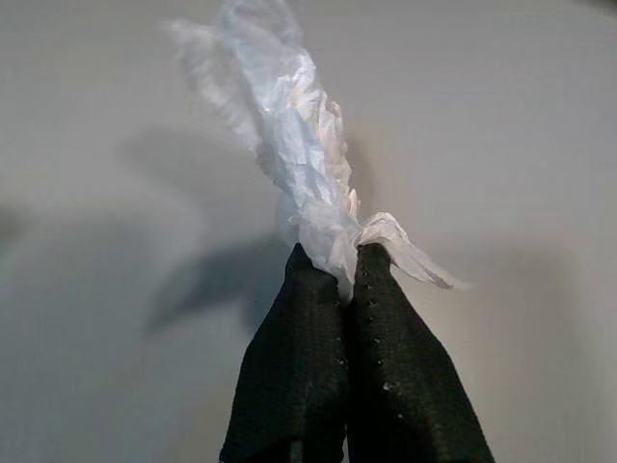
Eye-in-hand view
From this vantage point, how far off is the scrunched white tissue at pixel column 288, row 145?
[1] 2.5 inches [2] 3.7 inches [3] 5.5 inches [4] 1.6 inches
2
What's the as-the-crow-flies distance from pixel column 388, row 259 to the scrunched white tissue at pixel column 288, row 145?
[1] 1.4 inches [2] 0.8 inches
1
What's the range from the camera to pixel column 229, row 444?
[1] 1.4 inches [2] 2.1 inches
2
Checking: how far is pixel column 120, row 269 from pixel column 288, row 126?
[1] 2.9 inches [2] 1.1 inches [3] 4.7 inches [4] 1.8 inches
1
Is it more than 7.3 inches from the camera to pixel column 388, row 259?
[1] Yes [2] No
2
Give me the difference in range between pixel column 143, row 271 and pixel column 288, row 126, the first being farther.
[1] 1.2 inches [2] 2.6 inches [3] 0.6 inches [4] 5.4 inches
1
